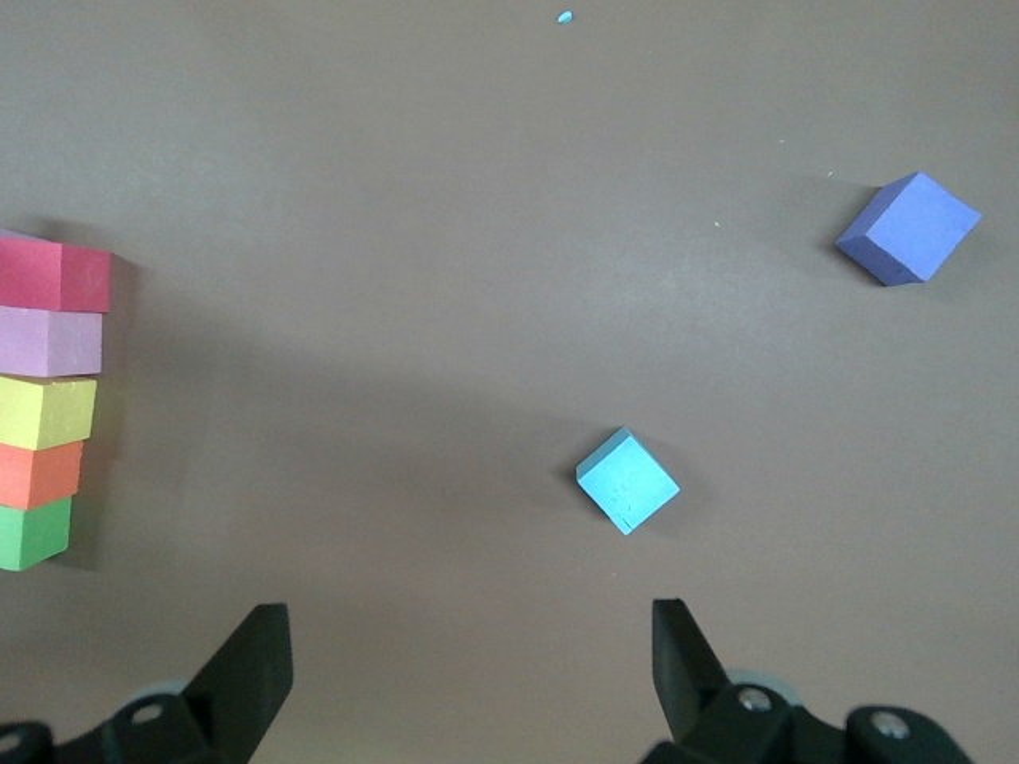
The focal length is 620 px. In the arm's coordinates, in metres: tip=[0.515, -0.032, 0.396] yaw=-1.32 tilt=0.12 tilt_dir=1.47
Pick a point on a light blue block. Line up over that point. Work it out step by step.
Light blue block: at (626, 479)
Spot straight below the gripper: (547, 416)
Error right in the image ≈ 0.067 m
Error up in the image ≈ -0.046 m
Image right, in the arm's axes = (cos(yaw), sin(yaw)) = (cos(-1.32), sin(-1.32)) = (0.248, -0.969)
Image up, in the arm's axes = (-sin(yaw), cos(yaw)) = (0.969, 0.248)
Move = error right × image right + error up × image up = 0.067 × (0.248, -0.969) + (-0.046) × (0.969, 0.248) = (-0.028, -0.076) m
Target = tip + move = (0.515, -0.032) + (-0.028, -0.076) = (0.487, -0.108) m
Length of the move = √((-0.028)² + (-0.076)²) = 0.081 m
Lined up already (within 0.02 m)? 0.081 ≥ 0.02, so no
